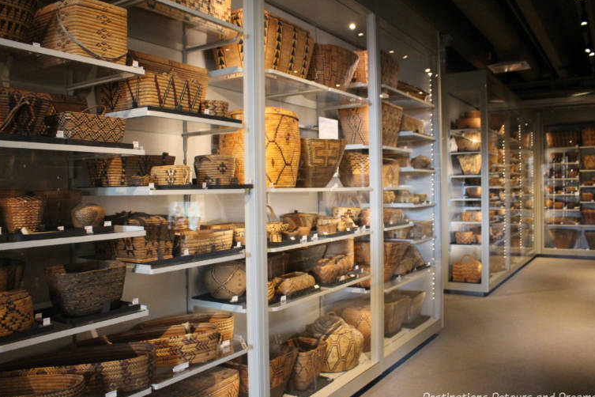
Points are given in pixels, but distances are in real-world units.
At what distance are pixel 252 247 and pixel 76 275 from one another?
3.40 feet

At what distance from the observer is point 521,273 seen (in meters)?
8.62

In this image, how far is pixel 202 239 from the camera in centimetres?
267

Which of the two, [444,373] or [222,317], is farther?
[444,373]

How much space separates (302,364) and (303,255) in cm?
71

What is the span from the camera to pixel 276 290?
3150 millimetres

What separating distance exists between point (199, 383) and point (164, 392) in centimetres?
19

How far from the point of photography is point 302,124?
3.92 m

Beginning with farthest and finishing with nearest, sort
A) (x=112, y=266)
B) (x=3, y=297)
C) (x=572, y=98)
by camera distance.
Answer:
(x=572, y=98) > (x=112, y=266) > (x=3, y=297)

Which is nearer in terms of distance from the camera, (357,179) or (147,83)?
(147,83)

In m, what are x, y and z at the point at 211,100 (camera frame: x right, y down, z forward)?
(-0.49, -0.56, 2.91)

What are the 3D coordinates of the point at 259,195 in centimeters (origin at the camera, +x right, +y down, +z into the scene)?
(-21, -2, 288)

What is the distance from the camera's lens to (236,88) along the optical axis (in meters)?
2.97

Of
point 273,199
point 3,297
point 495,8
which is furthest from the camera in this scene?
point 495,8

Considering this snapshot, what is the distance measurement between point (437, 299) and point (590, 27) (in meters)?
3.70

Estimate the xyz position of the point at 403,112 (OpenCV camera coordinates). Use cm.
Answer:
(100, -81, 487)

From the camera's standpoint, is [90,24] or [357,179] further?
[357,179]

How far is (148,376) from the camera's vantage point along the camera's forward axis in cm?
222

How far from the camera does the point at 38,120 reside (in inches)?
75.8

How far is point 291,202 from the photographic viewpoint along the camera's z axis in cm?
387

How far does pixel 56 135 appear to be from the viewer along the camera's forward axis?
1.98 meters

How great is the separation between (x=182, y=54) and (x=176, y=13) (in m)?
0.42

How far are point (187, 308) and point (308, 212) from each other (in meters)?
1.43
